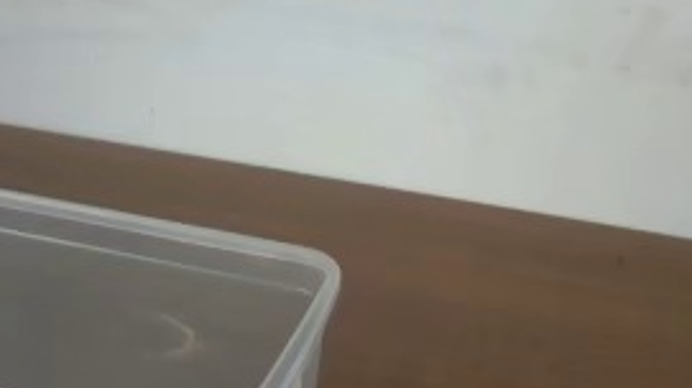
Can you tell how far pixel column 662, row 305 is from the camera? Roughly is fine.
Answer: 50 cm from the camera.
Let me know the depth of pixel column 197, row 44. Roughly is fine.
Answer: Somewhere near 66 cm.
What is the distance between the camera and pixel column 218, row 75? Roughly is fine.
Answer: Depth: 67 cm.
